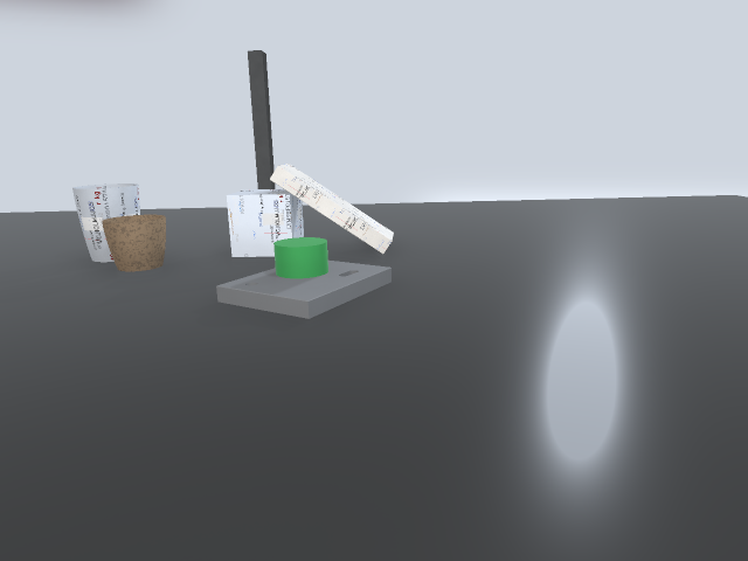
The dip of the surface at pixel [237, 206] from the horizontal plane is 90°.
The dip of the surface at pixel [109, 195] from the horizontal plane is 88°.
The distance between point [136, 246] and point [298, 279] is 0.173 m.
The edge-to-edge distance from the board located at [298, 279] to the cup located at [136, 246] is 0.127 m.
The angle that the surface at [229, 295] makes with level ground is 89°.
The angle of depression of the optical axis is 14°.
